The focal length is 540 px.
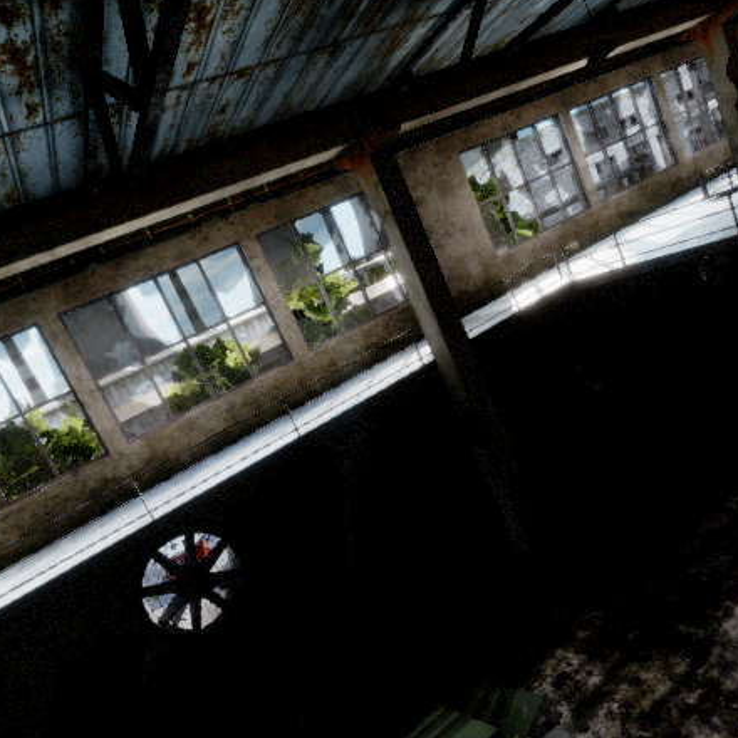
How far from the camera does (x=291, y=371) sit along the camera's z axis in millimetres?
11091

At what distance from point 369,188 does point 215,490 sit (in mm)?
5435

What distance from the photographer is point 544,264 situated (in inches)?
587

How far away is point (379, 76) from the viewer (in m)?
12.1

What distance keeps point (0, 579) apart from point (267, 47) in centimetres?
921

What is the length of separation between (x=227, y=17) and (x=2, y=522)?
8372 millimetres

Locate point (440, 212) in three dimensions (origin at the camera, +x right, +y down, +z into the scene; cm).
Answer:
(156, -361, 1337)

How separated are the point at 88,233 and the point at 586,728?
8.54 m

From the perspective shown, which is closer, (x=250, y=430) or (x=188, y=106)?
(x=188, y=106)

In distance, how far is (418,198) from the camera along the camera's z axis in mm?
13080

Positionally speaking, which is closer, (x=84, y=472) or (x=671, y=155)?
(x=84, y=472)

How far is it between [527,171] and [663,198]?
4036 centimetres

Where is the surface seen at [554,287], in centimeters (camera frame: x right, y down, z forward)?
(368, -158, 1175)

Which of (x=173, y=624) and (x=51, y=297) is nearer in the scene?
(x=51, y=297)

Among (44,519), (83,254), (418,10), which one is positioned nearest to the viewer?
(44,519)

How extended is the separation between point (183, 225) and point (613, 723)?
1015 cm

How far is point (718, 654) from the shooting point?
6748mm

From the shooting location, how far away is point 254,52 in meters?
8.40

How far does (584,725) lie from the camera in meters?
6.35

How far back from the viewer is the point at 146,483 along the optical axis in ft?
30.9

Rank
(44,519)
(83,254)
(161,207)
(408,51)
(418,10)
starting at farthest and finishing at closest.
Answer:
(408,51) > (418,10) > (83,254) > (44,519) > (161,207)

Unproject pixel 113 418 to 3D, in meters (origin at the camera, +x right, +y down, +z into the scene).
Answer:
(-4.70, 0.92, 9.25)

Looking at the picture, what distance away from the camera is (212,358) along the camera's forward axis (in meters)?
26.2
